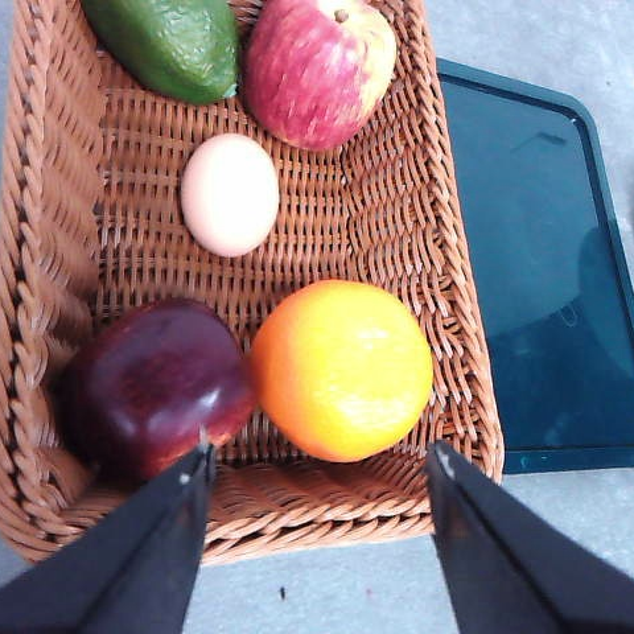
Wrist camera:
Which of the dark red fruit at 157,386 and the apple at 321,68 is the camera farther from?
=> the apple
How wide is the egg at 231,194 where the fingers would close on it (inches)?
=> 2 inches
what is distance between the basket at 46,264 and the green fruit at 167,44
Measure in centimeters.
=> 12 centimeters
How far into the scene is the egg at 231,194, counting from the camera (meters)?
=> 0.26 meters
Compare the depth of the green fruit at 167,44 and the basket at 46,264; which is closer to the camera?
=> the basket
